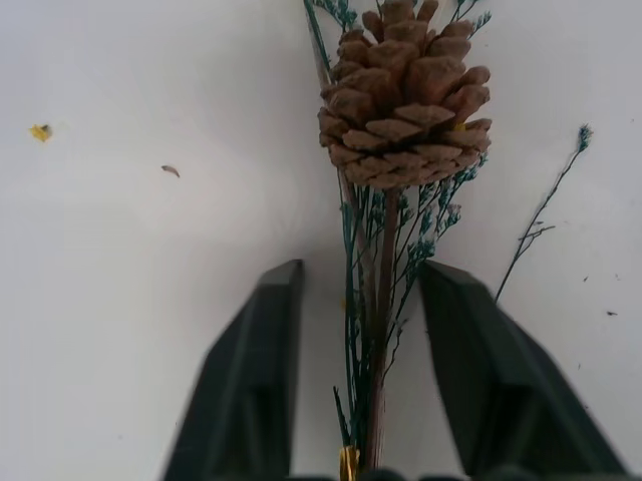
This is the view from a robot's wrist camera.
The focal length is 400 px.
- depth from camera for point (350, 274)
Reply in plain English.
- Somewhere near 4.0 in.
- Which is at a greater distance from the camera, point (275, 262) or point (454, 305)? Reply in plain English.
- Point (275, 262) lies farther out.
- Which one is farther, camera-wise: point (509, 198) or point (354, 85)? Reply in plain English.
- Point (509, 198) sits farther back.
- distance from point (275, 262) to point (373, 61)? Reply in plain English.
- Best guess: 2.2 in.
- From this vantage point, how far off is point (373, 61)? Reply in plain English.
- Looks like 3.6 in.
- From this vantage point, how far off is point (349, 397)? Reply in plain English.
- Roughly 3.8 in.
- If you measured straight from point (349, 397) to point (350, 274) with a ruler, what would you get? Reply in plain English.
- That's roughly 1.2 in.
